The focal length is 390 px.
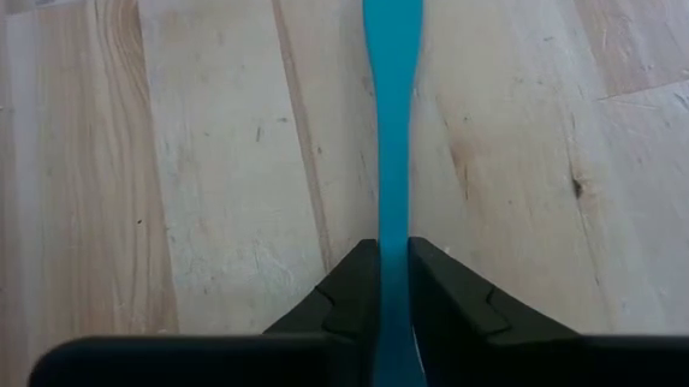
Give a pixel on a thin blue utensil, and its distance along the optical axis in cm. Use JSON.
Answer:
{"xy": [392, 112], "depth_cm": 11.4}

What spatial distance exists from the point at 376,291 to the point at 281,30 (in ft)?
0.291

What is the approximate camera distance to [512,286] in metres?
0.107

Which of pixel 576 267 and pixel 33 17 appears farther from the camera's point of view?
pixel 33 17

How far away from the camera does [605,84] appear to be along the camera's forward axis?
0.378ft

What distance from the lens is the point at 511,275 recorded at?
108 mm

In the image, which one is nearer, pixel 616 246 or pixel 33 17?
pixel 616 246

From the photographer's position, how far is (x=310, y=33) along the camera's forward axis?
0.124 meters

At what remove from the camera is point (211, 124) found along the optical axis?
4.78 inches

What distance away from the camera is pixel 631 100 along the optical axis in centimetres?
11.4

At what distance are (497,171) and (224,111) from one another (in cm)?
8.5

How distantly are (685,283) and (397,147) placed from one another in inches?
3.51

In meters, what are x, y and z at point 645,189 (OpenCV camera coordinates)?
(0.088, -0.001, 0.109)

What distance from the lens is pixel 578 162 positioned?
0.366 ft

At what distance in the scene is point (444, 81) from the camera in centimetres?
11.9

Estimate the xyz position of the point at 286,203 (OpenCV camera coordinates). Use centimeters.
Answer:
(-1.7, 0.3, 11.6)

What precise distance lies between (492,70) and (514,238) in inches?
2.05
